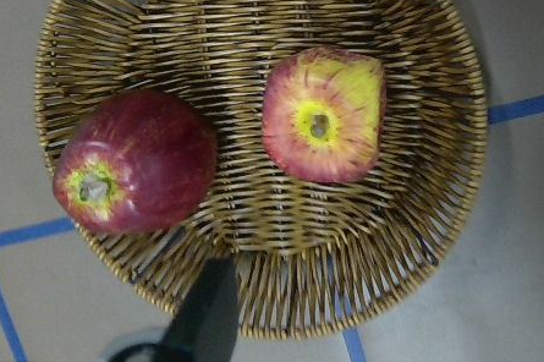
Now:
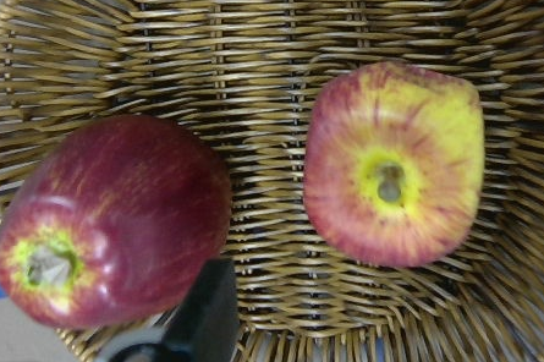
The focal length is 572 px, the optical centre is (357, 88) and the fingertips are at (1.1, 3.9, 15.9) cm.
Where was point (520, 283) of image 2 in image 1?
[424, 204]
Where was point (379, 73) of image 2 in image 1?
[311, 54]
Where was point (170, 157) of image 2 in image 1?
[172, 116]
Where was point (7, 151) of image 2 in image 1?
[54, 118]
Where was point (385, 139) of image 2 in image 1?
[313, 95]
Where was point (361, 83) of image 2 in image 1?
[298, 60]
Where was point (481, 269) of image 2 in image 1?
[400, 197]
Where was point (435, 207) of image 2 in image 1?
[347, 139]
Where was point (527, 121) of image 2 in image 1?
[426, 88]
